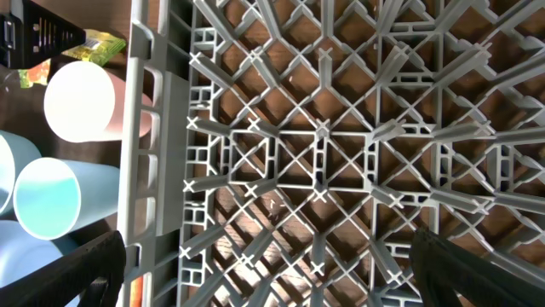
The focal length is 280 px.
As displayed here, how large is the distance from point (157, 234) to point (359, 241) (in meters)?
0.200

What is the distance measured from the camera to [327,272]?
0.283 metres

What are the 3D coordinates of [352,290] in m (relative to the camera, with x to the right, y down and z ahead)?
(0.084, 0.140, 0.279)

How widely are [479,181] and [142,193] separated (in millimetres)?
306

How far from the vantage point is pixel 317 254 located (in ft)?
0.738

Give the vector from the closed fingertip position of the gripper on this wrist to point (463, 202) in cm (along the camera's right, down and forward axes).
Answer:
(14.3, 0.2, 10.7)

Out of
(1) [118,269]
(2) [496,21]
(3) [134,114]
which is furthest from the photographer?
(2) [496,21]

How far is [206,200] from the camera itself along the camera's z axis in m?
0.300

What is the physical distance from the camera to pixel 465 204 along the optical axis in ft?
0.653

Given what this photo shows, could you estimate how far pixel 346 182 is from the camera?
0.918ft

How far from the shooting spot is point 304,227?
0.293 meters

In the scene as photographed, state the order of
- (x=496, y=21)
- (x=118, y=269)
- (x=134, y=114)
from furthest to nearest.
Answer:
(x=496, y=21) > (x=134, y=114) > (x=118, y=269)

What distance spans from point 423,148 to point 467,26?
0.413 feet

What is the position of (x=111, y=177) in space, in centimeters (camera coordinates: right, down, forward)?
(-17.8, 2.9, 30.8)

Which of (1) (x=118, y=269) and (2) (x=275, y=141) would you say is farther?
(2) (x=275, y=141)

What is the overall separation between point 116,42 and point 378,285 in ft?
1.323

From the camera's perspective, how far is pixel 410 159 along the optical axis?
26.3 centimetres

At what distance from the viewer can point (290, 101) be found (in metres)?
0.289

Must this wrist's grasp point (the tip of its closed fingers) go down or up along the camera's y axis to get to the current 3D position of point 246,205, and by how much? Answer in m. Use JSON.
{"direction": "down", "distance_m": 0.022}

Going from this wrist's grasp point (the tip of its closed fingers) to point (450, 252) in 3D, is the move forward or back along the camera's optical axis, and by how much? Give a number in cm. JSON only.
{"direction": "back", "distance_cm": 2.2}

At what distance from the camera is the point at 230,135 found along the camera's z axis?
298 millimetres

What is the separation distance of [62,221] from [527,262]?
434 millimetres

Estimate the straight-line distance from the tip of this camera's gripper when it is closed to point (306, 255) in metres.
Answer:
0.210

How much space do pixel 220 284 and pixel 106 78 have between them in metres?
0.233

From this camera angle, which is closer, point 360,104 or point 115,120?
point 115,120

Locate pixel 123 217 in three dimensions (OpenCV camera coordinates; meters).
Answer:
(-0.120, 0.054, 0.226)
